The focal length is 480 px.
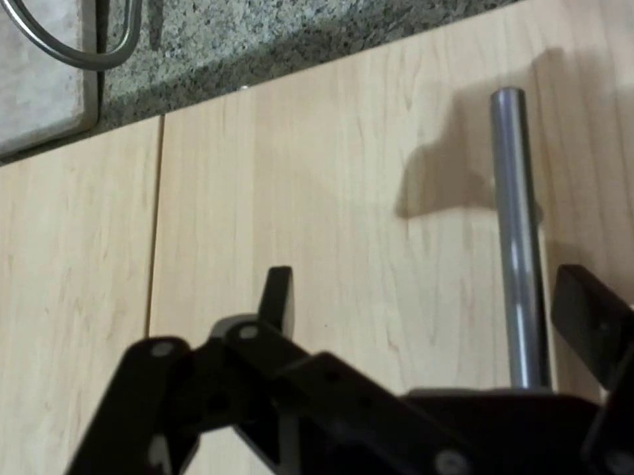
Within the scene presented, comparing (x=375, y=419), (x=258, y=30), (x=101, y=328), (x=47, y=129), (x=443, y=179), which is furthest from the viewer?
(x=47, y=129)

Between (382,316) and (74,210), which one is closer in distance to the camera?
(382,316)

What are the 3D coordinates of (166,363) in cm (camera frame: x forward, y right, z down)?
(10.2, -3.1, 2.6)

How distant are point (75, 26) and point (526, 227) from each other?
993mm

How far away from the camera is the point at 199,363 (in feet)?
0.366

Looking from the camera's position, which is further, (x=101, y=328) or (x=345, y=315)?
(x=101, y=328)

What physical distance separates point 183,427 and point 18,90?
110.3 centimetres

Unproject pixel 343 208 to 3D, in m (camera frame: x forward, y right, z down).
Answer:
(0.225, 0.012, -0.014)

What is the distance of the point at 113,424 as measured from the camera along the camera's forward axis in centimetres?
8.6

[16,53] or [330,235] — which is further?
[16,53]

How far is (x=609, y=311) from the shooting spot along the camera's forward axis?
12.7 centimetres

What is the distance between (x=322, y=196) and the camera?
232 mm

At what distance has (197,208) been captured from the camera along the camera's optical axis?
0.278m

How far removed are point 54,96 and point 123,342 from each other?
2.622 ft

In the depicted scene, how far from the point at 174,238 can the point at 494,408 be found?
0.744 feet

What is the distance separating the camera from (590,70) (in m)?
0.181

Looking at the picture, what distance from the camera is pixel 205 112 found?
0.288 meters

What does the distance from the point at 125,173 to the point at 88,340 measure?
109mm

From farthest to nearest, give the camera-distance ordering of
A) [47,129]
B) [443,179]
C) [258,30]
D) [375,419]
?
[47,129]
[258,30]
[443,179]
[375,419]

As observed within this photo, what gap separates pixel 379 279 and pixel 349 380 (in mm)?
120

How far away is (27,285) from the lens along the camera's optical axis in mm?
361

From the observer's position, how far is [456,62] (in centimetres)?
20.8

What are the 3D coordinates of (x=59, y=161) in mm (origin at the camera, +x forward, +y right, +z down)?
(366, -190, -56)
